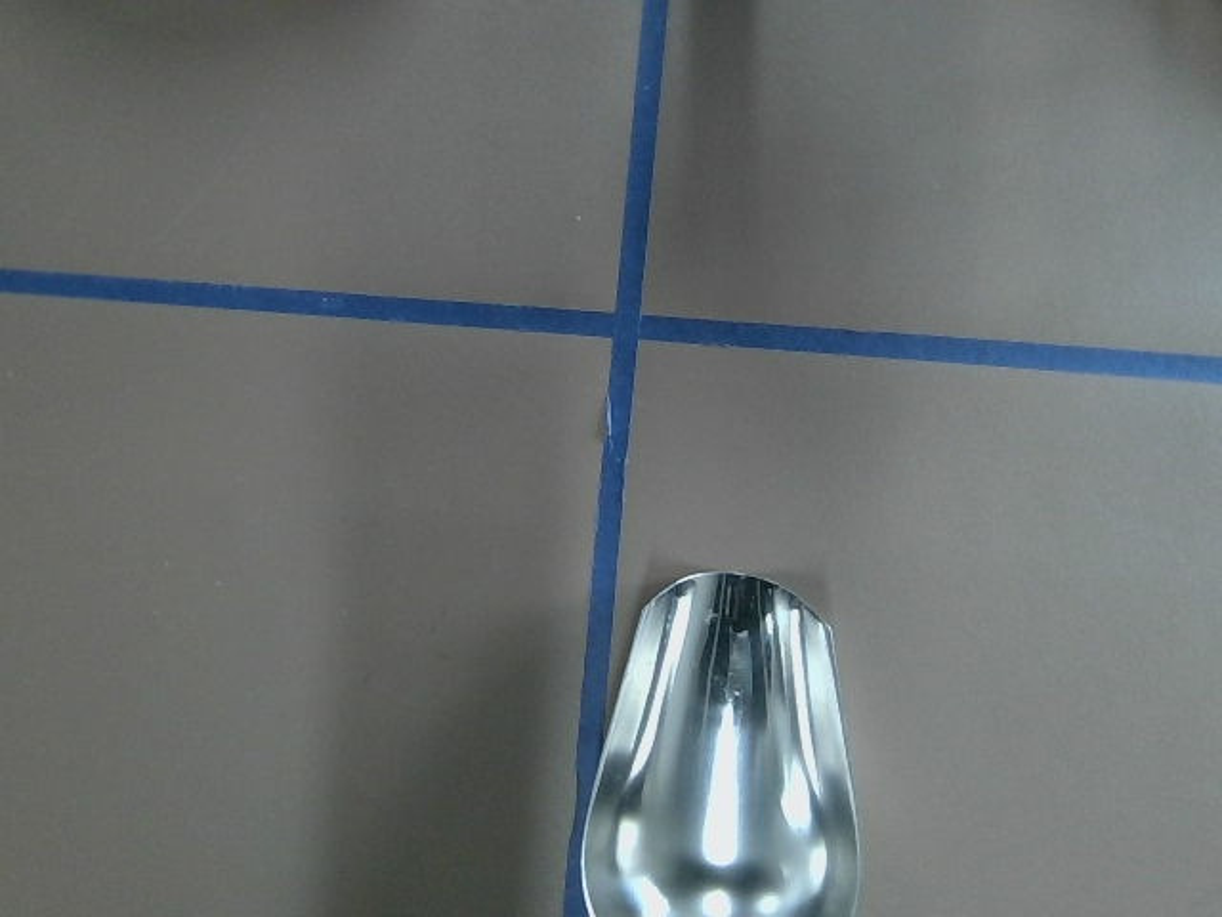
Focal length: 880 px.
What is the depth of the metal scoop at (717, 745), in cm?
32.7
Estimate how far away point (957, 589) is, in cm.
33.9
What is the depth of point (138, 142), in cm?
36.2
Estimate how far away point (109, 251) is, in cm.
36.3
